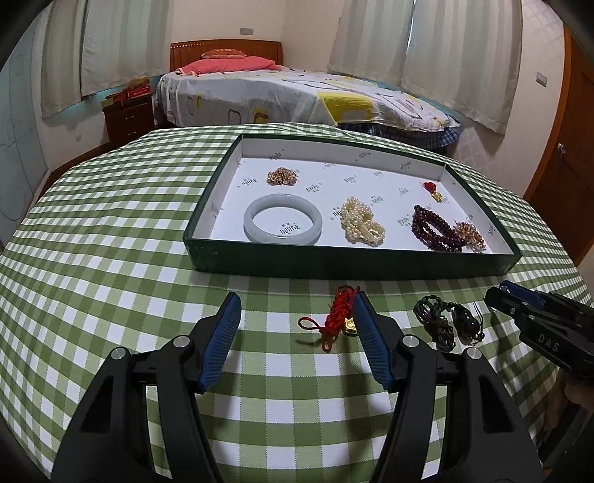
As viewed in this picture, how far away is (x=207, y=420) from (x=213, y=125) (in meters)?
1.093

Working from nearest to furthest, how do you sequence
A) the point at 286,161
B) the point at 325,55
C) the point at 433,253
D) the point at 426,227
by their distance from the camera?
the point at 433,253 < the point at 426,227 < the point at 286,161 < the point at 325,55

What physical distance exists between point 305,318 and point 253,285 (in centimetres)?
5.3

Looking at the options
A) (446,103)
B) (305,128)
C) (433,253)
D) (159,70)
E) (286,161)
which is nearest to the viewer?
(433,253)

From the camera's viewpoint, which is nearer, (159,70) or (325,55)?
(159,70)

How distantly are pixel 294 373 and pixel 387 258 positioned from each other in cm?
9.7

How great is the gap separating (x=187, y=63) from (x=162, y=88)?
435mm

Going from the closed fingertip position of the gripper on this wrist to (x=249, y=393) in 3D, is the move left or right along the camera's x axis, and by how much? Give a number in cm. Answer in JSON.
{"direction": "left", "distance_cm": 2.7}

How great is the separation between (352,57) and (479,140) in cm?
130.2

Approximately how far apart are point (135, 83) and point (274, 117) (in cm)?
179.2

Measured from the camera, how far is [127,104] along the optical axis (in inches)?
49.42

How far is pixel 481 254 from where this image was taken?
15.4 centimetres

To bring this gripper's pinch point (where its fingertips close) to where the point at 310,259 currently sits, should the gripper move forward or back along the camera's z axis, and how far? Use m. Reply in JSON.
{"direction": "forward", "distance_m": 0.020}

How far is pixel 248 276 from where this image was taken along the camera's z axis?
0.165m

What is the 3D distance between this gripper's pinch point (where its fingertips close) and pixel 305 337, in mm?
27

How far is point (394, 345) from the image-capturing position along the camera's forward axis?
75 mm

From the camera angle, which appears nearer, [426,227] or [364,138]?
[426,227]

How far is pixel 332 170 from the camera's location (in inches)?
11.78

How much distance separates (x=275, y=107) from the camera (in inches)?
23.29

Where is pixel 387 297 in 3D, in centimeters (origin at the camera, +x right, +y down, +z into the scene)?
(6.9, 4.4, 16.2)

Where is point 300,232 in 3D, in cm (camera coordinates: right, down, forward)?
(0.3, -0.7, 20.3)

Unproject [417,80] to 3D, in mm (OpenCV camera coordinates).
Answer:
(930, -1236, 1272)

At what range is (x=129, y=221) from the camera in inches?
7.61

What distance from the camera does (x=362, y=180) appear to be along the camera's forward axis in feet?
0.948

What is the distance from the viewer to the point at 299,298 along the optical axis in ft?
0.511

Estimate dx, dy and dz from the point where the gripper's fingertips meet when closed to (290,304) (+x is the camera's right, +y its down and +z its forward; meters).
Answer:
(-0.005, 0.009, 0.021)

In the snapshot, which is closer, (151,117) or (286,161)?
(286,161)
